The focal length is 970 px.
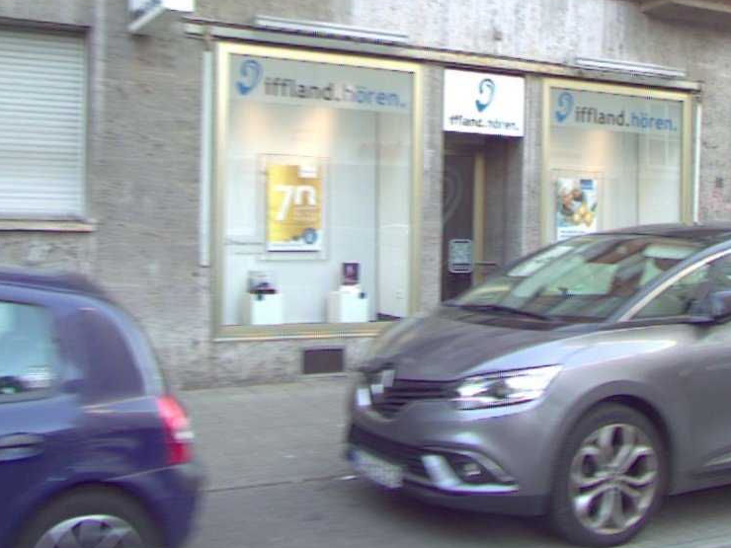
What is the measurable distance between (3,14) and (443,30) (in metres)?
4.29

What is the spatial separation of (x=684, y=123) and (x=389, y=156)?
3817 millimetres

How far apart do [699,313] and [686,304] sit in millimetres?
173

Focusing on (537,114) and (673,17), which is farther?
(673,17)

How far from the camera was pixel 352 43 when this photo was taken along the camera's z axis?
369 inches

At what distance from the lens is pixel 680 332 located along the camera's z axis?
526cm

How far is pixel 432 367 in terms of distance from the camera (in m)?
5.13

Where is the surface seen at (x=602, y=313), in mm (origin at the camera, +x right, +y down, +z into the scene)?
(1258, 201, 5209)

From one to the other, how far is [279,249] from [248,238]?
420 mm

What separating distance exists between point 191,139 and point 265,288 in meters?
1.68

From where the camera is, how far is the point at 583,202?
38.7 ft

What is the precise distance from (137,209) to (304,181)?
2.06 metres

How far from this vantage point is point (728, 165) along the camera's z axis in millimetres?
12351

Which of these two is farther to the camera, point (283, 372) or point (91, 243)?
point (283, 372)

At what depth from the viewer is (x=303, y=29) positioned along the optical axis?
894 centimetres

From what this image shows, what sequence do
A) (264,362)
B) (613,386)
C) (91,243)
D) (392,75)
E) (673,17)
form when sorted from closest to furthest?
(613,386), (91,243), (264,362), (392,75), (673,17)

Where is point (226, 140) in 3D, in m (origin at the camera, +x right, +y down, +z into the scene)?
(-1.39, -1.28, 9.63)

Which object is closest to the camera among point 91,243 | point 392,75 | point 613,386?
point 613,386

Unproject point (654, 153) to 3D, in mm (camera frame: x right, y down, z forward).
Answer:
(3520, -1416, 11841)

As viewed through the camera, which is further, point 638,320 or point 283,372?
point 283,372

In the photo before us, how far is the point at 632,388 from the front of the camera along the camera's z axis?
202 inches

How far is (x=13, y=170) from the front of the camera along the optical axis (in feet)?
27.1

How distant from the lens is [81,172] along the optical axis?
27.1 feet
